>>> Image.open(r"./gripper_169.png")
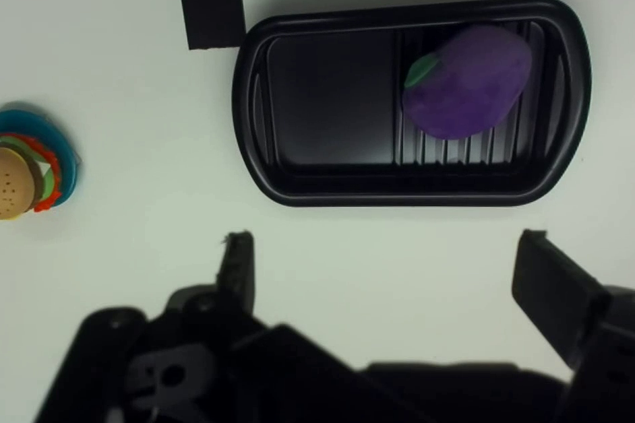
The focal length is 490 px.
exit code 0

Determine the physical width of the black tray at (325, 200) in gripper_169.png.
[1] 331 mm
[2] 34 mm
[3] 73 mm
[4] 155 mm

[4] 155 mm

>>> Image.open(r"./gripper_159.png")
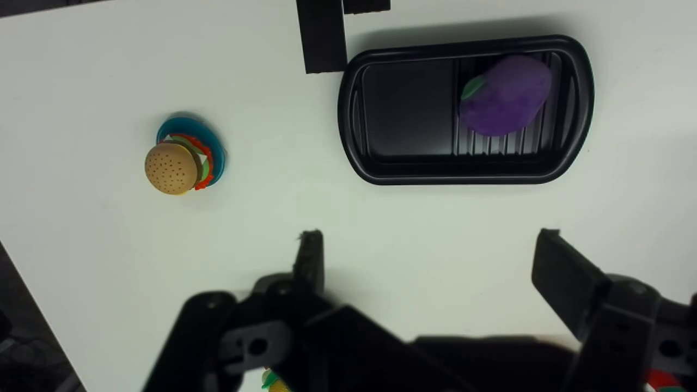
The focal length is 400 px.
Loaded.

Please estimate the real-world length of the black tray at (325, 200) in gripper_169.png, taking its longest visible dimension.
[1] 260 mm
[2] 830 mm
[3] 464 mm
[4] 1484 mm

[1] 260 mm

